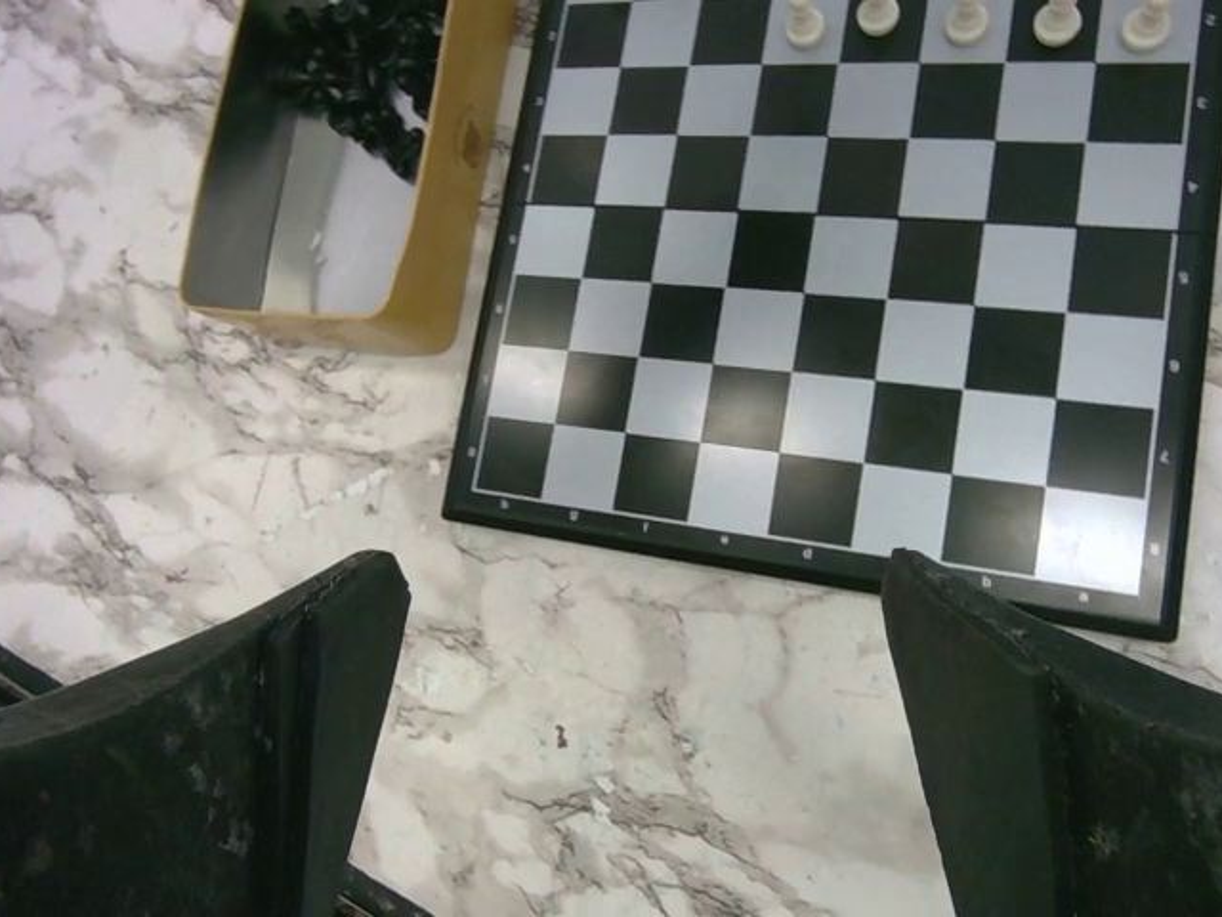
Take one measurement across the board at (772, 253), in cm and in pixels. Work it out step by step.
Actual span ≈ 28.0 cm
Opposite edges: (502, 210), (1205, 322)
Span in pixels = sqrt((1205 - 502)^2 + (322 - 210)^2) = 712 px
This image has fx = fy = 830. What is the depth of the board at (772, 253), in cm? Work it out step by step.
Distance from the camera = focal length * actual span / span in pixels = 830 * 28.0 / 712 = 32.6 cm
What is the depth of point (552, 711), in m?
0.347
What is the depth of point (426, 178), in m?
0.346
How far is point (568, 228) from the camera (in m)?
0.358
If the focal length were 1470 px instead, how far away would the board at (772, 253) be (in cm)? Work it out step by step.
Distance from the camera = focal length * actual span / span in pixels = 1470 * 28.0 / 712 = 57.8 cm
